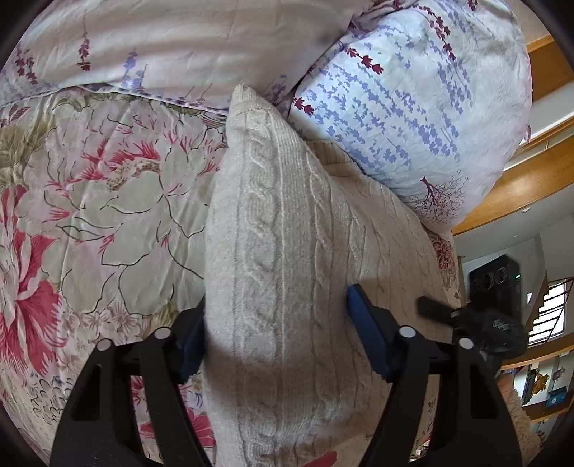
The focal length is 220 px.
Find the distance between the point at <152, 223> and the camera.
10.5 centimeters
At what distance from the camera does the point at <347, 130> appear?
16.1 centimeters
What's the depth of the point at <338, 244> in this frame?
10.4 centimeters
So how far away from us is the point at <266, 213> in this picture?
8.8 centimeters
Tell me the distance from the viewpoint to the point at <116, 232>.
9.1 centimeters
The point at <338, 244> and the point at <347, 130>: distance?
10.9 centimeters
